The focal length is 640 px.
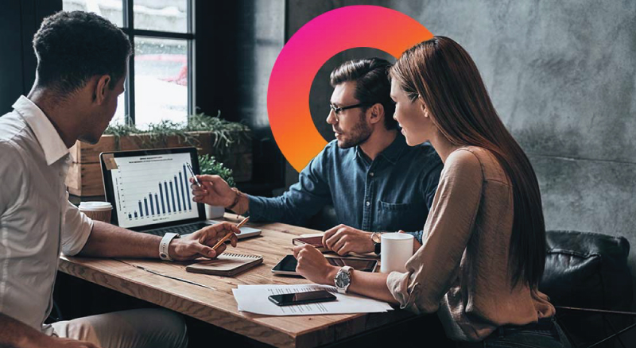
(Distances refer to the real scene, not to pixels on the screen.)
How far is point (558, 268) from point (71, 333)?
1729 mm

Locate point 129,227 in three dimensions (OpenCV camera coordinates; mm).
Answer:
(-743, 211, 2512)

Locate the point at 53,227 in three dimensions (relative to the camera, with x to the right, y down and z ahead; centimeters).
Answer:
(-69, 14, 166)

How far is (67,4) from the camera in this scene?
3189mm

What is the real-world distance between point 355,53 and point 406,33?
1118 mm

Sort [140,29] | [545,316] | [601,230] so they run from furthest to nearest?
[140,29] > [601,230] > [545,316]

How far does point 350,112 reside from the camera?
9.00 ft

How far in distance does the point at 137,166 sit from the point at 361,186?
3.08 ft

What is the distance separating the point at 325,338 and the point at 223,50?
2.79m

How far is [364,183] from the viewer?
9.03ft

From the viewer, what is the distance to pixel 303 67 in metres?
3.19

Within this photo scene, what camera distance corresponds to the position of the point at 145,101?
144 inches

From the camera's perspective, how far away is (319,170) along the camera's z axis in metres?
2.93

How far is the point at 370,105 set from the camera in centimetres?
274

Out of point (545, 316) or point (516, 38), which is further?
point (516, 38)

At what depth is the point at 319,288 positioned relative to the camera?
71.5 inches

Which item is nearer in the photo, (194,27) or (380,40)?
(380,40)

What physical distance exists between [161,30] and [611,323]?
2764 millimetres

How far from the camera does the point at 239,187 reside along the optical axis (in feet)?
12.0

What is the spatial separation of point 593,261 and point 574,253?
98 mm

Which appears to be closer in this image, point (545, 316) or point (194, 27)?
point (545, 316)

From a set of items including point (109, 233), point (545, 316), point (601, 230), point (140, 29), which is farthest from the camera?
point (140, 29)

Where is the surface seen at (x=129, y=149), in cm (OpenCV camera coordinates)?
(-92, -12, 312)
